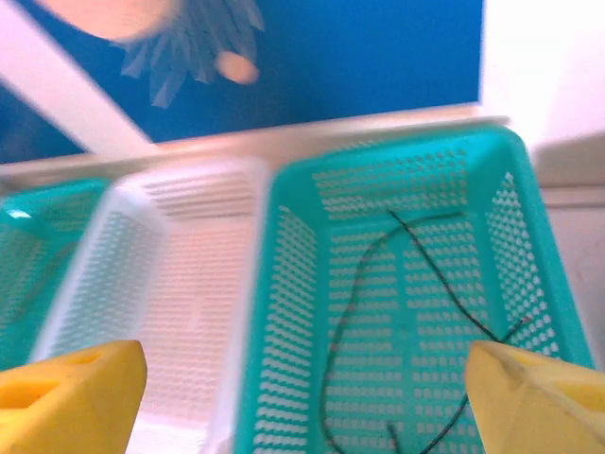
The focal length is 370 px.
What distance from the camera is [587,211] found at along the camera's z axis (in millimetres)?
409

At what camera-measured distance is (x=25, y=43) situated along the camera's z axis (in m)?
0.40

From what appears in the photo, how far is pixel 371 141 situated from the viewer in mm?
430

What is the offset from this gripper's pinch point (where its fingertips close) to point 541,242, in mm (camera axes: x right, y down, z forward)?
(191, -21, 201)

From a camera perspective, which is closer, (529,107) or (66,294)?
(529,107)

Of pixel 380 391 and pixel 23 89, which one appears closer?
pixel 380 391

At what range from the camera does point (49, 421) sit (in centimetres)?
6.2

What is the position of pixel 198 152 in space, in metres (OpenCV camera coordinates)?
(-0.141, -0.102, 0.512)

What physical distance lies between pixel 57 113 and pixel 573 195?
25.84 inches

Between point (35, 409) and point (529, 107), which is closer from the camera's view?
point (35, 409)

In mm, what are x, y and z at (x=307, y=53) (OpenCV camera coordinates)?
(7, -162, 346)

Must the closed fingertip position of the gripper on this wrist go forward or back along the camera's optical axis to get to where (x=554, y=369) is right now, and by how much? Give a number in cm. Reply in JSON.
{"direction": "back", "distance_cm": 1.9}

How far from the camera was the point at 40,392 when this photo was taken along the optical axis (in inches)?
2.85

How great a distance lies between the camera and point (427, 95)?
0.36 meters

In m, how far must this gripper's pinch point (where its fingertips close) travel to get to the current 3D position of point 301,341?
0.32

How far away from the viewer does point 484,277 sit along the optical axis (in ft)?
1.28

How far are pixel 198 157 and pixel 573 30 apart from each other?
1.391 ft

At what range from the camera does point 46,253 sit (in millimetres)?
679

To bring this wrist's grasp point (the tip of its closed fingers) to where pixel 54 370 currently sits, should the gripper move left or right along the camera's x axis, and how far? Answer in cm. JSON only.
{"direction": "left", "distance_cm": 5.1}

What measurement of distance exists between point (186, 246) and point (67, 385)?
1.673ft

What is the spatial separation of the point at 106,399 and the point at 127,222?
0.51 meters

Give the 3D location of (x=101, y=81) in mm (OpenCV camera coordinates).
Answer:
(-232, -169, 428)

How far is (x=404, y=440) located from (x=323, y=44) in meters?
0.37

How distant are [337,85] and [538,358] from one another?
0.34 meters

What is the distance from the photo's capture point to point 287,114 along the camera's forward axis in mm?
420

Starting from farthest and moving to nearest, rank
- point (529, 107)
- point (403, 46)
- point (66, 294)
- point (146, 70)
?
point (66, 294) → point (146, 70) → point (529, 107) → point (403, 46)

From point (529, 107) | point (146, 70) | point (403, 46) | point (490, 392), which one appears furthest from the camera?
point (146, 70)
